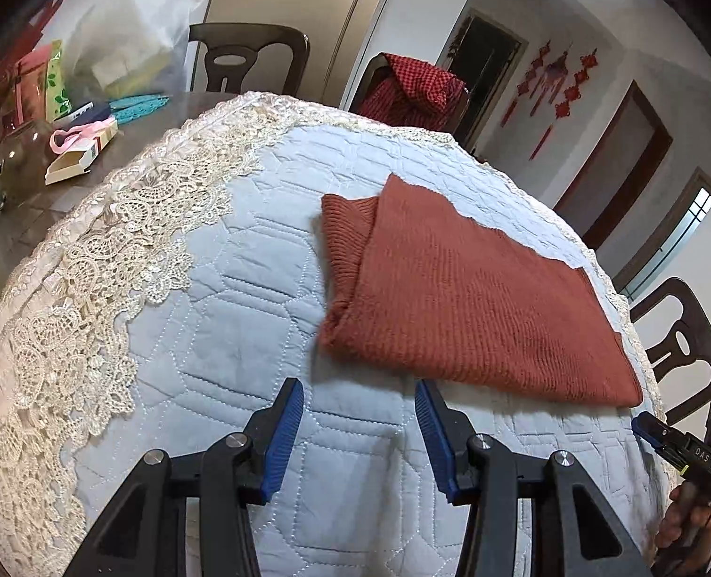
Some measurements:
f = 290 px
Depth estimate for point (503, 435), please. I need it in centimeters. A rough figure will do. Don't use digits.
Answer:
Fourteen centimetres.
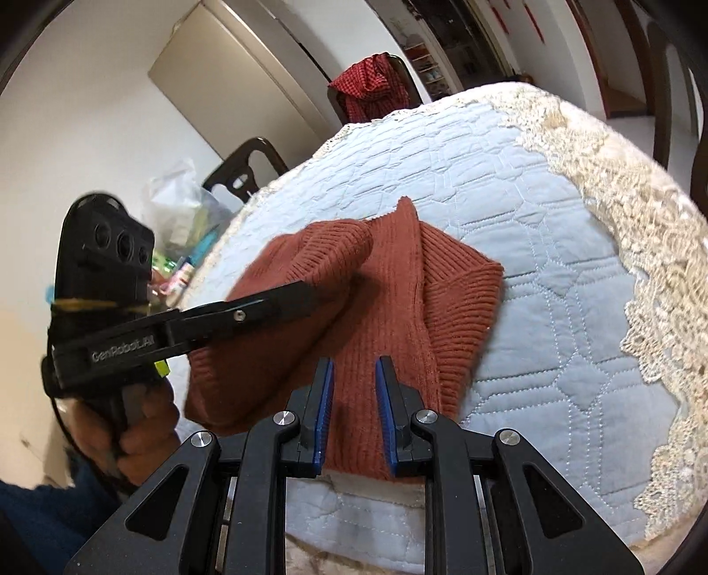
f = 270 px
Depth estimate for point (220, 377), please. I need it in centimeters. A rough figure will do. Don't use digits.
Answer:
Thirteen centimetres.
